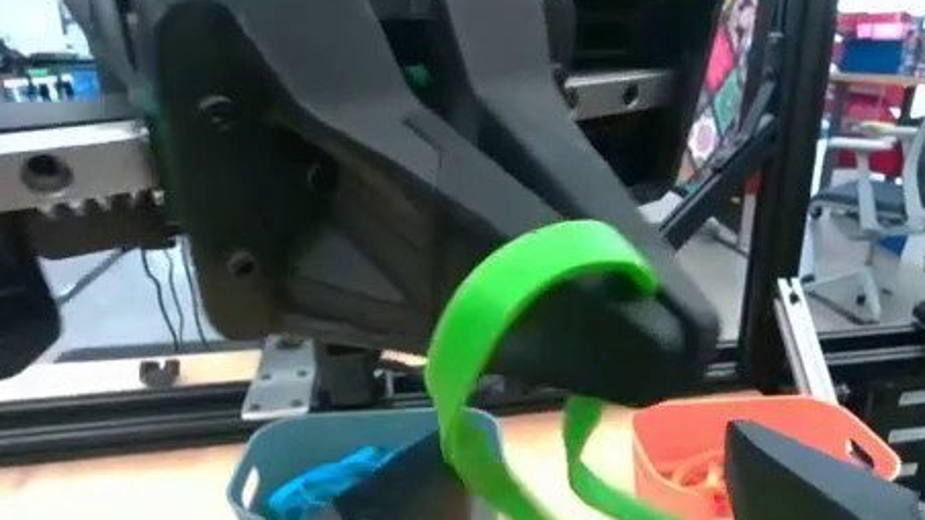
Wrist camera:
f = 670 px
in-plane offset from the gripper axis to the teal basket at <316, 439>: Left 160mm and down 151mm.
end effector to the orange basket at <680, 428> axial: 311mm.
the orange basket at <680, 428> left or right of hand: Right.
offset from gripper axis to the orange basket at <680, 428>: Right 83mm and down 151mm.
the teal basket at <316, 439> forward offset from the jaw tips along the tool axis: 294mm.
